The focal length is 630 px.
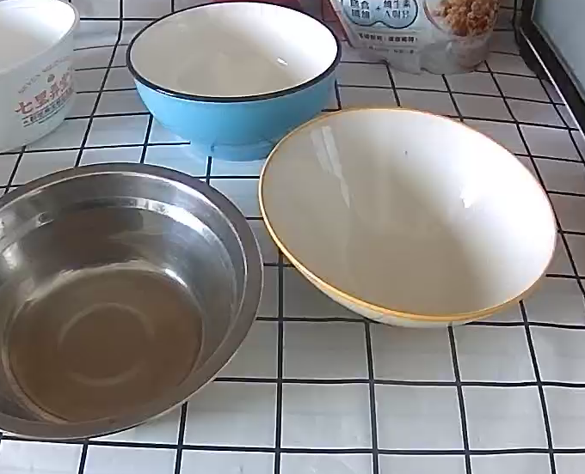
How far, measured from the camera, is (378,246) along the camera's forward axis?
1.191 feet

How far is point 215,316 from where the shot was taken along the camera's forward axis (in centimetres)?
32.9

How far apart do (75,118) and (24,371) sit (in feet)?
0.787

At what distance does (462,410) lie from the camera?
0.319 m

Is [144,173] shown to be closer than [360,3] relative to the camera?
Yes

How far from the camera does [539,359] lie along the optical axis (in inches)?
13.53

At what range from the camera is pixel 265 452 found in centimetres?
29.9

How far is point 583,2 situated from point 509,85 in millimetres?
109

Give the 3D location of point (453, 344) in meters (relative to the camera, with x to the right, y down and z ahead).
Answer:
(0.090, 0.056, 0.347)

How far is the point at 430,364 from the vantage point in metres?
0.338

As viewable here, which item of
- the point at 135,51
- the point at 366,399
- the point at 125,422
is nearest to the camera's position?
the point at 125,422

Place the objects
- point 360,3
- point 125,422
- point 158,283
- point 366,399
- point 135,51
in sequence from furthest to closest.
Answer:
point 360,3 → point 135,51 → point 158,283 → point 366,399 → point 125,422

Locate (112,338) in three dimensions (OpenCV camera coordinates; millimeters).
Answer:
(-97, 55, 337)

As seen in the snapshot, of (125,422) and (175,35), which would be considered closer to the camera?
(125,422)

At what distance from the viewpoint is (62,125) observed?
48.2 centimetres

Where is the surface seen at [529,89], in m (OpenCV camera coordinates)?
(0.212, -0.135, 0.537)

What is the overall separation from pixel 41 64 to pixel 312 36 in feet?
0.617

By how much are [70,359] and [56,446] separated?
0.051m

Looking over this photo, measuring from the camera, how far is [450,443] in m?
0.307

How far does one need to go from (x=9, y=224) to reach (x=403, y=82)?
13.38 inches

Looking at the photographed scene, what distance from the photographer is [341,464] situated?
29.6 cm

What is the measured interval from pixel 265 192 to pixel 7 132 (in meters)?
0.230

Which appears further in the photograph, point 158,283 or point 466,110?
point 466,110
